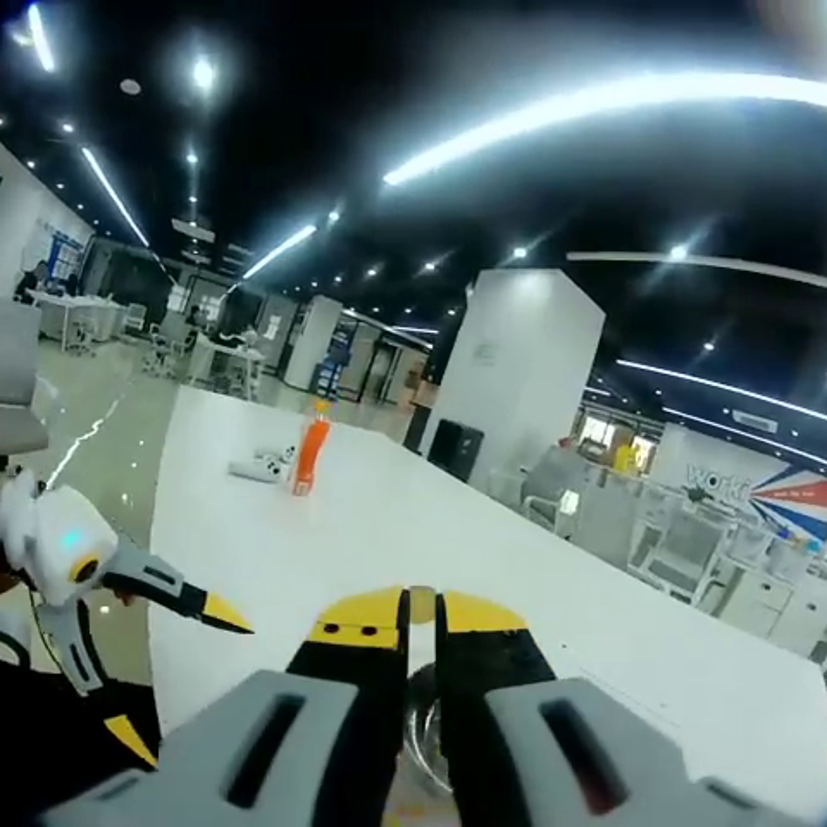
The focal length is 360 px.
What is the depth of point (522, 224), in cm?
284.9
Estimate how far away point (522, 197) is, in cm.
246.7
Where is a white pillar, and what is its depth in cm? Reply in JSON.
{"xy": [531, 331], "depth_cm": 307.5}
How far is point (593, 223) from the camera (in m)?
2.416
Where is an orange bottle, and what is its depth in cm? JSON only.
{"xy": [316, 431], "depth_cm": 81.1}
